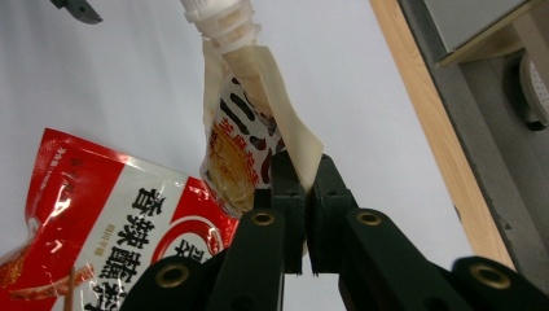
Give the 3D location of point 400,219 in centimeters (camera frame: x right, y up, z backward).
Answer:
(15.7, -8.0, -34.7)

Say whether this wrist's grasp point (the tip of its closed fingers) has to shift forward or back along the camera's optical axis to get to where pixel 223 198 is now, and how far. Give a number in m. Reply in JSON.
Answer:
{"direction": "forward", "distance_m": 0.055}

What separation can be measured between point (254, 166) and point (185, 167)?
0.588 feet

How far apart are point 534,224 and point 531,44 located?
0.796m

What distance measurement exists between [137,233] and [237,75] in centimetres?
21.7

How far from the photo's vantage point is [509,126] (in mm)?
1416

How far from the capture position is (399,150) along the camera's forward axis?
0.376 m

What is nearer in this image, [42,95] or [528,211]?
[42,95]

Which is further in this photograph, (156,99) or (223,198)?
(156,99)

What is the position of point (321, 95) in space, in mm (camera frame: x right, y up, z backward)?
(61, 77, -361)

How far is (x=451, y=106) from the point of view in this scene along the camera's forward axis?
1327 millimetres

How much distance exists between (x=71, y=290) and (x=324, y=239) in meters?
0.236

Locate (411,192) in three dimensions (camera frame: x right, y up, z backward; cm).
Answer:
(17.8, -4.8, -36.3)

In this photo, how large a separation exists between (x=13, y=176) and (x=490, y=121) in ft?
5.694

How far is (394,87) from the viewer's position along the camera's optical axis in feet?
1.327

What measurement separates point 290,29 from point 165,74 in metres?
0.177

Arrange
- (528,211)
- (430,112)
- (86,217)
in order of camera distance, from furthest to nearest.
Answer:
(528,211) > (430,112) > (86,217)

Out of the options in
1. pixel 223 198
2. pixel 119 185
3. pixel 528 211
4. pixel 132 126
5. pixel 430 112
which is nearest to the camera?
pixel 223 198

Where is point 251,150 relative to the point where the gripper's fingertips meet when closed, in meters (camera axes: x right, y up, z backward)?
(-0.018, 0.008, -0.005)

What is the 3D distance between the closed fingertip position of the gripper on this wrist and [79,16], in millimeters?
179

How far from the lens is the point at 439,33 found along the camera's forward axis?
133.8 centimetres

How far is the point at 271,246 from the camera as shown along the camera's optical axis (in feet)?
0.194

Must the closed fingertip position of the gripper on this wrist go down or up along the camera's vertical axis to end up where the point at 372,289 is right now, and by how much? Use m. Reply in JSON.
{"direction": "down", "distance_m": 0.020}

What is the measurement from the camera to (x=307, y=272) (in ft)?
0.963

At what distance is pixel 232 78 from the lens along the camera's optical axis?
0.319 feet

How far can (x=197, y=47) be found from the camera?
0.325 meters

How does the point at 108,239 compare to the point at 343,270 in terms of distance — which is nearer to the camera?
the point at 343,270
